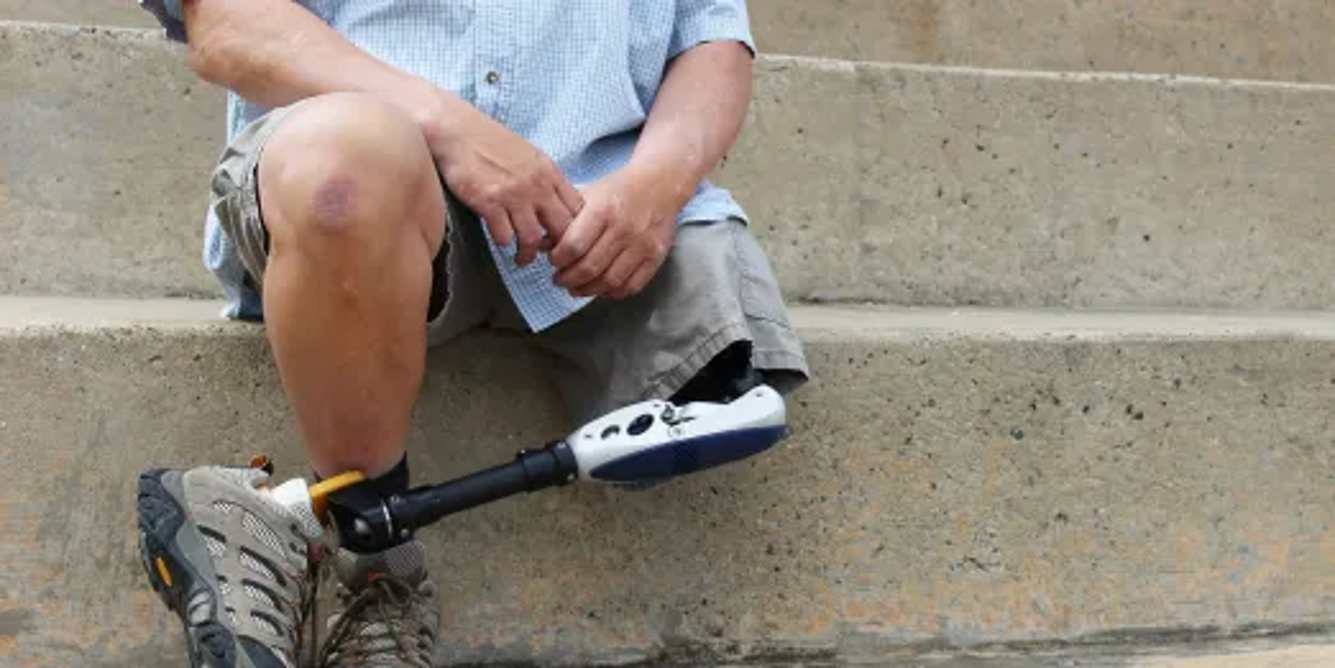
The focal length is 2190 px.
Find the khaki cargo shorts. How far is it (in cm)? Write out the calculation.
Location: (597, 334)
Edges: (213, 206), (806, 364)
Apparent span = √((806 - 213)² + (364 - 206)²) = 614 px
Real span ≈ 45.0 cm
Distance = focal length × real span / apparent span = 2190 × 45.0 / 614 = 160.5 cm
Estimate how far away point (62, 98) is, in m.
1.876
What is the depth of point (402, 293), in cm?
143.9
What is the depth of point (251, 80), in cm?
154.4
